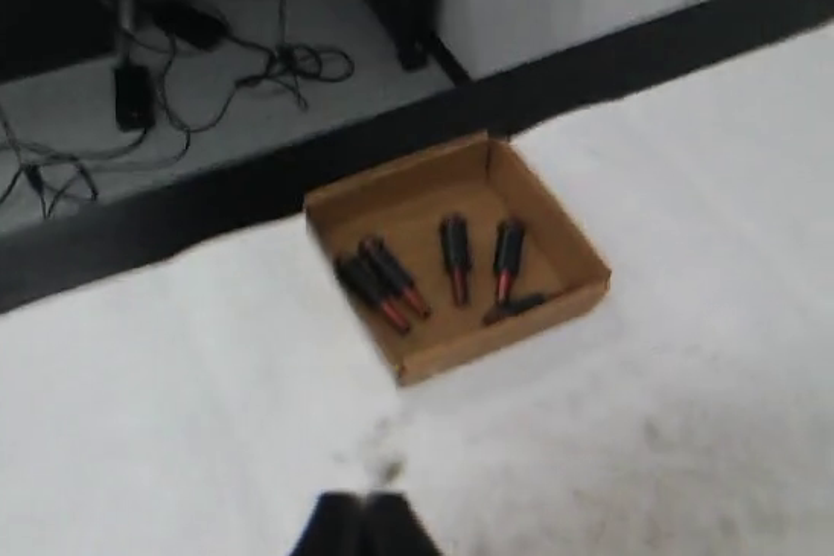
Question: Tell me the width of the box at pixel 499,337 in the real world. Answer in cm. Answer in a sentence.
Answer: The box at pixel 499,337 has a width of 16.9 cm.

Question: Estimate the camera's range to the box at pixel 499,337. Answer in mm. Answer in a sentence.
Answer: The camera is separated from the box at pixel 499,337 by 507 mm.

